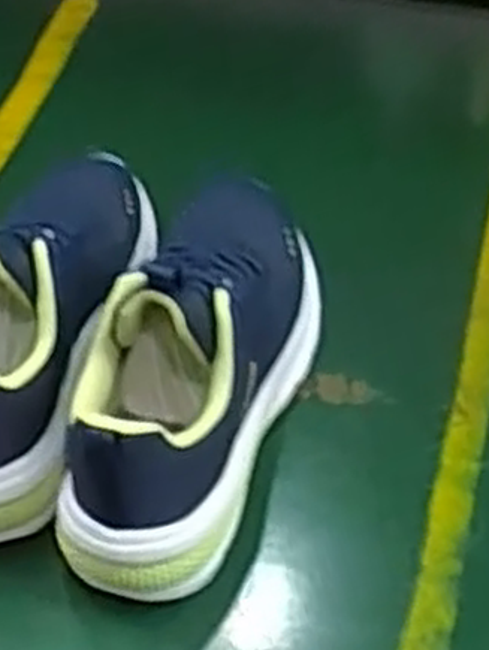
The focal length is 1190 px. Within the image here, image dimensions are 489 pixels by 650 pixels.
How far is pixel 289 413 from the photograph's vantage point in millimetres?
652

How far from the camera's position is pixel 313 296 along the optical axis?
2.224 ft

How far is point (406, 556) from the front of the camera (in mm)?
586

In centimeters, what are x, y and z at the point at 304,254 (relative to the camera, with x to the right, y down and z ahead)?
(3.4, -3.9, 68.1)

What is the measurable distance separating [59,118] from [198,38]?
115 millimetres

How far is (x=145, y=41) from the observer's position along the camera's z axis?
0.88 m

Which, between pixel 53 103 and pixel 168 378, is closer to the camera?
pixel 168 378

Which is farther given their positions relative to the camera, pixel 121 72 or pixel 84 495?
pixel 121 72

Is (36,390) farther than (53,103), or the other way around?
(53,103)

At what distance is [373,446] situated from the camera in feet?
2.08

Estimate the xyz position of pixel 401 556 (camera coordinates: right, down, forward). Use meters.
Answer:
(0.078, 0.115, 0.585)

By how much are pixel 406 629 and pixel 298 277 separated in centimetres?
21.2

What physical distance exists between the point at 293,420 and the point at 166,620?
139 mm

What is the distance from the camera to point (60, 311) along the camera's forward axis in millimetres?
586

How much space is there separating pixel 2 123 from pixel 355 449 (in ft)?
1.20

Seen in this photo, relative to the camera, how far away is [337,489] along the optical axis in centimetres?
61.7

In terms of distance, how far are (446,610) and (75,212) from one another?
0.957 ft

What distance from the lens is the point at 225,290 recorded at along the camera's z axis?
56.8 cm

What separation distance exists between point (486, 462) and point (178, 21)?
434 millimetres

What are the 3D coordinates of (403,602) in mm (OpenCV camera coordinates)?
(77, 135, 568)

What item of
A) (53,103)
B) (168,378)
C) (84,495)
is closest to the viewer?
(84,495)

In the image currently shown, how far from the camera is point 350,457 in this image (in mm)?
631

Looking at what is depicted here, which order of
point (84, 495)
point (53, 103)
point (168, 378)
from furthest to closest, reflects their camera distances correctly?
1. point (53, 103)
2. point (168, 378)
3. point (84, 495)
